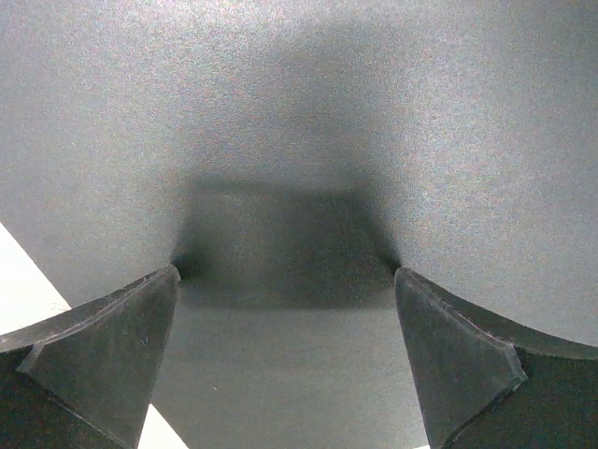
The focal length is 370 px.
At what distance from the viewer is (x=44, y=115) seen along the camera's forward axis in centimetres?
12.5

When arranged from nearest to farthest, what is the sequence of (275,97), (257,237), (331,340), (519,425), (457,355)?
(519,425), (457,355), (275,97), (257,237), (331,340)

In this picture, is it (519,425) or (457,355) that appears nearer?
(519,425)

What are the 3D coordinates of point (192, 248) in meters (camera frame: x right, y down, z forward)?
(-0.044, 0.008, 0.147)

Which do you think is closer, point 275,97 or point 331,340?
point 275,97

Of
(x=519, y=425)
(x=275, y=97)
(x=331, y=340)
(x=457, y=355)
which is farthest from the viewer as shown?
(x=331, y=340)

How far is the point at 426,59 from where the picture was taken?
0.382 feet

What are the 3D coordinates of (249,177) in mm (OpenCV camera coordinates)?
(-19, -19, 134)

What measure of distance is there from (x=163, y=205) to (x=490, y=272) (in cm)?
13.4

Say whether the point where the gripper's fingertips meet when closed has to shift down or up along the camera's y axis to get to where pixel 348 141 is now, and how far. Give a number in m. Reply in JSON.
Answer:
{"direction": "up", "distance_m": 0.049}

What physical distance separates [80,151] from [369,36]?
10.7cm

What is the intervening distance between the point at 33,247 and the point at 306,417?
0.151 meters

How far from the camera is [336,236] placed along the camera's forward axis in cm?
14.4

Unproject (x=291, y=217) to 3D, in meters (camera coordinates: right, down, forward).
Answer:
(-0.004, -0.004, 0.141)

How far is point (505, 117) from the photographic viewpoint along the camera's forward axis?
0.124 meters

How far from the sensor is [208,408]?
18.8 cm

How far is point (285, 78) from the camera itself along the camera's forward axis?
0.394 ft

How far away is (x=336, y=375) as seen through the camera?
6.97 inches

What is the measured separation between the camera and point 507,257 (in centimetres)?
14.7

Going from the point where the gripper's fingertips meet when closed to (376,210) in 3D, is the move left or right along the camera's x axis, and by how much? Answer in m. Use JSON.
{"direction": "right", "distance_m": 0.035}

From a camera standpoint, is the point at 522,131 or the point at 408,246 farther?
the point at 408,246

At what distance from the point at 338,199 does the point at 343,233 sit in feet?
0.047

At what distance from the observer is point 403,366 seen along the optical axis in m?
0.175

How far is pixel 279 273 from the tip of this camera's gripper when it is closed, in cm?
0.4

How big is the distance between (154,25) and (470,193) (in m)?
0.122

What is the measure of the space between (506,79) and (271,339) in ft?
0.450

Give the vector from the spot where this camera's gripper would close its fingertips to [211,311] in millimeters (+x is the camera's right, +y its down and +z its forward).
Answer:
(-33, 17, 11)
